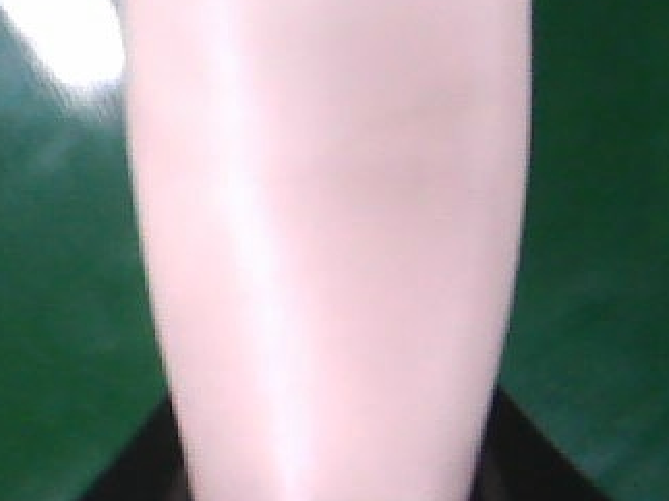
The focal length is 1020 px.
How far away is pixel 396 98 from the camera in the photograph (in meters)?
0.09

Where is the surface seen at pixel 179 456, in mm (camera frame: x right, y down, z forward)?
(-14, 19, 95)

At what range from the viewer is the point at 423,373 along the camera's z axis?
0.09 metres

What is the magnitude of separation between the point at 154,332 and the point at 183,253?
5.56 inches

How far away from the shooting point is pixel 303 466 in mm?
90

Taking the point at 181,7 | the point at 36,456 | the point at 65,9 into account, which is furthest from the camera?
the point at 36,456

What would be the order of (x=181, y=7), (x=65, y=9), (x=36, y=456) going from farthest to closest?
1. (x=36, y=456)
2. (x=65, y=9)
3. (x=181, y=7)

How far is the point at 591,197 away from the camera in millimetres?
221

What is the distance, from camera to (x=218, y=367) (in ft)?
0.31

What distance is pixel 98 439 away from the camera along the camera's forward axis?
23.9cm

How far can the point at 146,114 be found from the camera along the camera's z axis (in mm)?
94

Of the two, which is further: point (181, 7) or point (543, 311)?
point (543, 311)

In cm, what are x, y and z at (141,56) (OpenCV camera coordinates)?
(-1.7, -1.8, 9.2)

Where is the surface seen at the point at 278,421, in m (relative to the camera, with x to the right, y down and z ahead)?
(-0.005, 0.015, 0.090)

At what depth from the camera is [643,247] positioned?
0.734ft

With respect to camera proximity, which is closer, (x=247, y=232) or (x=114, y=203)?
(x=247, y=232)

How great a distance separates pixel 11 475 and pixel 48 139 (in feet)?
0.26

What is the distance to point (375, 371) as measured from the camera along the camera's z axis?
0.09 m

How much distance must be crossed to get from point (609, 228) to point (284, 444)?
0.15 meters

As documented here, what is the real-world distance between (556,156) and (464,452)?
135 millimetres

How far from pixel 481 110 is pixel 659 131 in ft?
0.46

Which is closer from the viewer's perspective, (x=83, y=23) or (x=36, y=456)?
(x=83, y=23)

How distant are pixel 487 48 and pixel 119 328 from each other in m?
0.16
